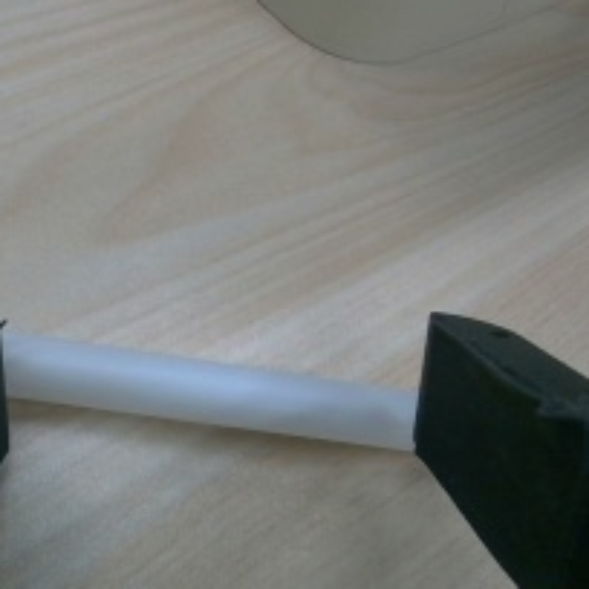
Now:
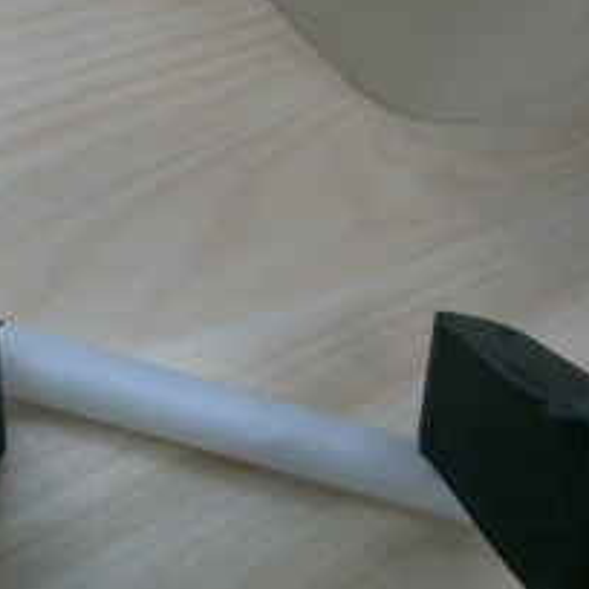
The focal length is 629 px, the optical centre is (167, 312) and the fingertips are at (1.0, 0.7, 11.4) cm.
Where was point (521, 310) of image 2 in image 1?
[439, 219]
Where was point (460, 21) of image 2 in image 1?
out of view
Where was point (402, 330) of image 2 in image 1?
[338, 237]
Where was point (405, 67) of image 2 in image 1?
[334, 10]
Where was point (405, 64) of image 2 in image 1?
[334, 7]
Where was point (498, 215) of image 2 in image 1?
[419, 141]
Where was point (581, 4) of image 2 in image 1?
out of view
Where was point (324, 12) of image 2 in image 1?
out of view
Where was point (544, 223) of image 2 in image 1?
[459, 148]
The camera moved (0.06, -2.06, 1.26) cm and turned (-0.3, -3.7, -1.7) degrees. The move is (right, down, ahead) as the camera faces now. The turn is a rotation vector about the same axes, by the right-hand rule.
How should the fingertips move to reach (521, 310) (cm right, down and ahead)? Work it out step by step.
Same point in image 1: (439, 219)
Lens distortion: small
Corrected for the turn = (439, 219) rotated by (0.3, 3.7, 1.7) degrees = (492, 222)
Parallax in y = 222 - 310 = -88 px
Pixels from centre = 222 - 312 = -90 px
Depth = (focal length × move down - pixels from centre × move ahead) / parallax = (629 × (-2.06) - (-90) × 1.26) / (-88) = (-1295.74 - (-113.4)) / (-88) = -1182.34 / (-88) = 13.4 cm
Right of the camera = (x - centre x) × depth / focal length = (521 - 167) × 13.4 / 629 = 7.5 cm
Down from the camera = (y - centre y) × depth / focal length = (310 - 312) × 13.4 / 629 = 0.0 cm
From the fingertips = (right, down, depth) - fingertips = (7.5, 0.0, 13.4) - (1.0, 0.7, 11.4) = (6.5, -0.7, 2.0) cm
If I closed now, would that point be between the fingertips? no
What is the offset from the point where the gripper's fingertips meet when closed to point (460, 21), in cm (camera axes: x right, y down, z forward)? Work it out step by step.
Same point in image 1: out of view, so can't triangulate
Depth ≈ 13.1 cm
Right of the camera = (x - centre x) × depth / focal length = (460 - 167) × 13.1 / 629 = 6.1 cm
Down from the camera = (y - centre y) × depth / focal length = (21 - 312) × 13.1 / 629 = -6.1 cm
From the fingertips = (right, down, depth) - fingertips = (6.1, -6.1, 13.1) - (1.0, 0.7, 11.4) = (5.1, -6.8, 1.7) cm
If I closed now, would that point be between the fingertips? no
